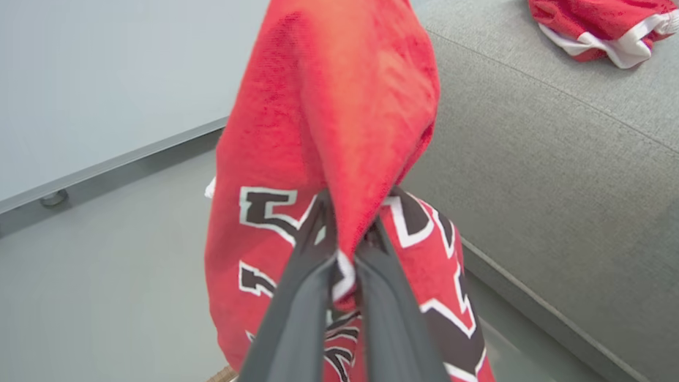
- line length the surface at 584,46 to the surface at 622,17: 0.034 m
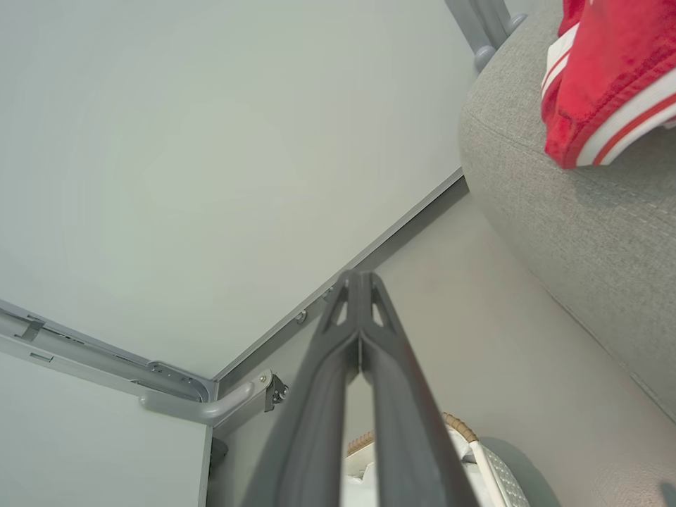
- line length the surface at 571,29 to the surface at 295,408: 0.258 m
